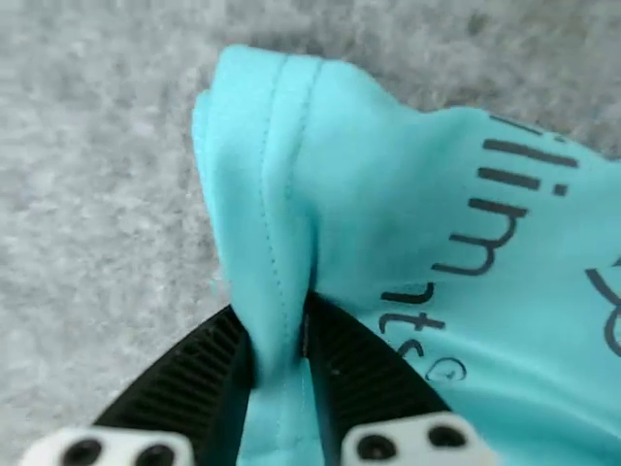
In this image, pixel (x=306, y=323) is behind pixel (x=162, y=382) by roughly 2.8cm.
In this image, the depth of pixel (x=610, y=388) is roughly 12.6cm.
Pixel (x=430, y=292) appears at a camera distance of 11.6cm.
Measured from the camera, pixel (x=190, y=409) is 8.4cm away.
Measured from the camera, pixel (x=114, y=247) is 11.0cm away.
